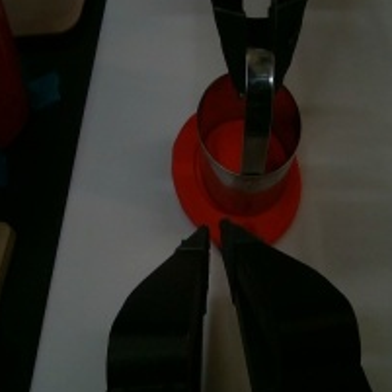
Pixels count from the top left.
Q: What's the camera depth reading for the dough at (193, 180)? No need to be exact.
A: 17 centimetres, roughly.
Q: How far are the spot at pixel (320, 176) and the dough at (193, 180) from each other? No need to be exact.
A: It comes to 8 centimetres.
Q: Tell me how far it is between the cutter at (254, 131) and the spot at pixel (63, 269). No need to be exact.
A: Estimated: 12 centimetres.
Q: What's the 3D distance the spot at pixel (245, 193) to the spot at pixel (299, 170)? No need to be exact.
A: 5 centimetres
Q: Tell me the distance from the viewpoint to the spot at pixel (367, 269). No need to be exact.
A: I'd estimate 16 centimetres.
